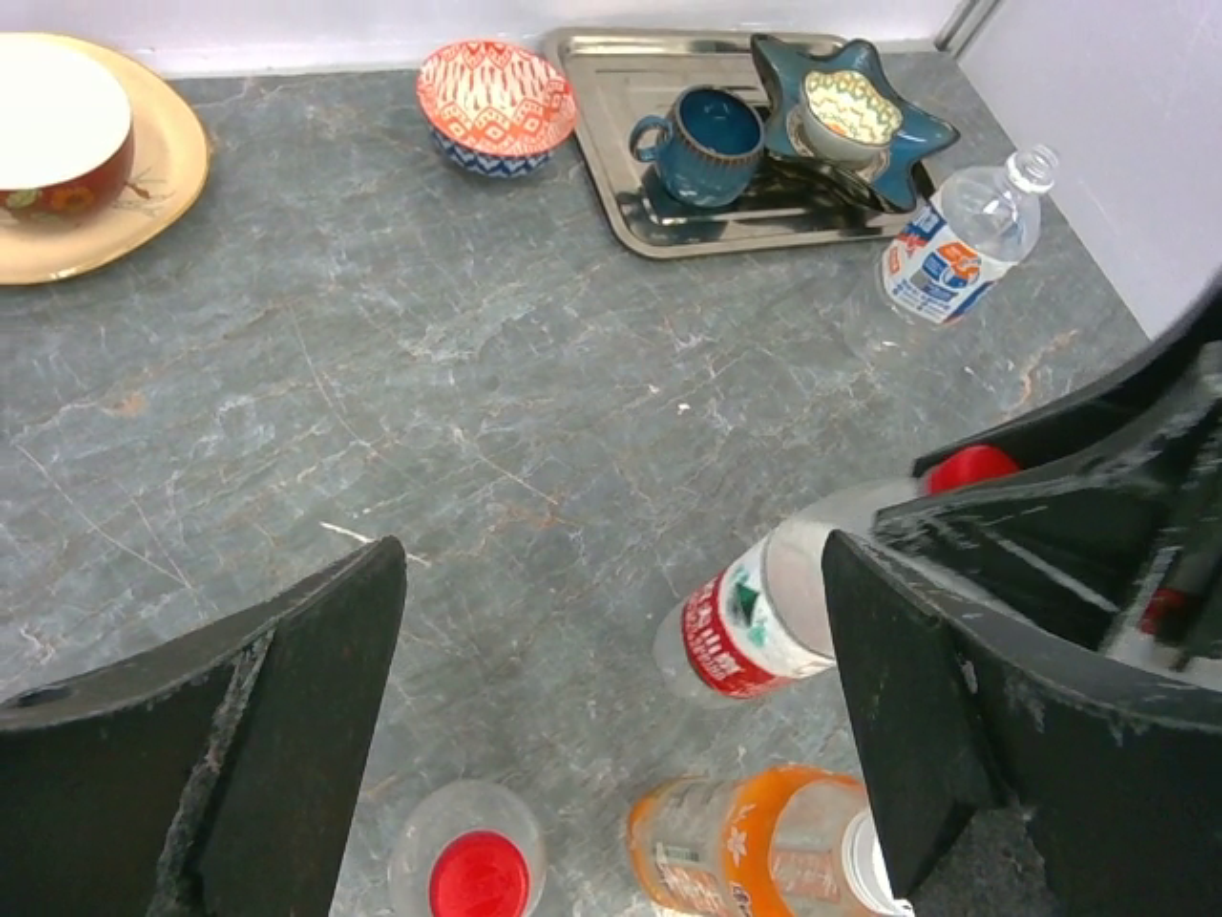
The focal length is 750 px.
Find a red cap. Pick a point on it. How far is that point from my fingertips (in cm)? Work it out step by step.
Where the fingertips would meet: pixel (614, 555), depth ≈ 14.9 cm
Red cap: pixel (482, 877), depth ≈ 23.4 cm
Forward = object depth - fingertip depth = 23.4 - 14.9 = 8.5 cm
Right of the fingertips ≈ -4.3 cm
Down from the fingertips ≈ 11.3 cm
Distance = sqrt(forward^2 + right^2 + down^2) = sqrt(8.5^2 + (-4.3)^2 + 11.3^2) = 14.8 cm
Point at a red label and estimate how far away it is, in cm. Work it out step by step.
Location: (715, 658)
Opposite edges: (692, 596), (756, 697)
Size in pixels = sqrt((756 - 692)^2 + (697 - 596)^2) = 120 px
True size ≈ 5.8 cm
Depth = focal length * true size / size in pixels = 750 * 5.8 / 120 = 36.2 cm
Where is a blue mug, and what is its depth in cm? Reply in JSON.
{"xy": [707, 153], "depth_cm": 56.5}
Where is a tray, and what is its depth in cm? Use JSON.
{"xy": [625, 75], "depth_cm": 67.3}
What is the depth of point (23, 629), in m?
0.379
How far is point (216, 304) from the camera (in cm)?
48.0
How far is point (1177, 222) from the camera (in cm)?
70.4
